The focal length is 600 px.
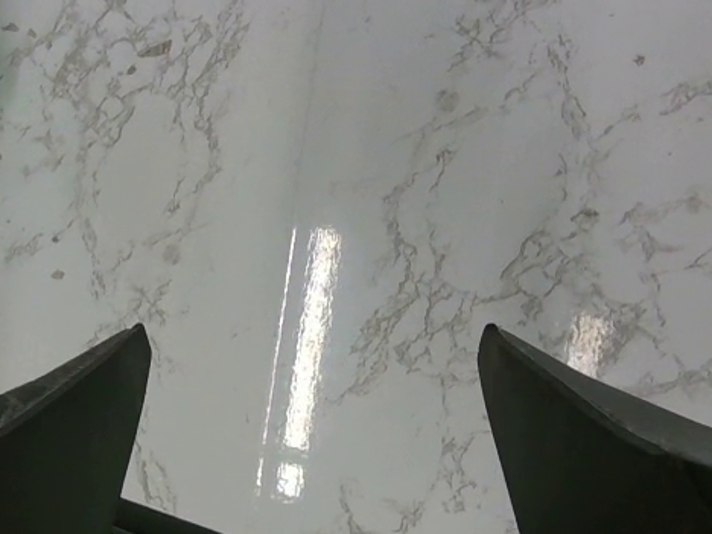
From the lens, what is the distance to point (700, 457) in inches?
2.90

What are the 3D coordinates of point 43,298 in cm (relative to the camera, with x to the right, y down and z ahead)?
(-22.1, 2.3, 40.6)

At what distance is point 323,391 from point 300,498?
67 millimetres

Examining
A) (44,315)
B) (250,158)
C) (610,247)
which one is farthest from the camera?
(44,315)

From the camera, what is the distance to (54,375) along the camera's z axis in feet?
0.36

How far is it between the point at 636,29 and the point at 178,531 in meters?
0.40

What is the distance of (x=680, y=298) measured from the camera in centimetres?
30.3

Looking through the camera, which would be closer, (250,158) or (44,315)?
(250,158)

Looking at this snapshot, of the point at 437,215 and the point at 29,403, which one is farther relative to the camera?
the point at 437,215

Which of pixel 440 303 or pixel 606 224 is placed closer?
pixel 606 224

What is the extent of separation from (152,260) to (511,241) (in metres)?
0.22

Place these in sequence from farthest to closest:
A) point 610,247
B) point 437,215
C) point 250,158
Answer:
point 250,158, point 437,215, point 610,247

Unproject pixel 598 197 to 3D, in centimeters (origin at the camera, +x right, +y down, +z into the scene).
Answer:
(12.4, -3.6, 31.2)

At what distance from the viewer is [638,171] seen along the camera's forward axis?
30.7 centimetres

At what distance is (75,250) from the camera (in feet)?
1.31

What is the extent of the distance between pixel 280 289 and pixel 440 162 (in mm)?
120

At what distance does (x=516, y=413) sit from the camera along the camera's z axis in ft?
0.41

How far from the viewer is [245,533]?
1.204 feet

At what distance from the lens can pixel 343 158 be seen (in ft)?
1.14

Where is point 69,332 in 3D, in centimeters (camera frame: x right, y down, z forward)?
(-19.9, 4.6, 40.0)

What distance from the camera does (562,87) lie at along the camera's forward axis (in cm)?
31.6

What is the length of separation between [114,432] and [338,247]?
0.767 feet

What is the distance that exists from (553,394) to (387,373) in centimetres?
23.9
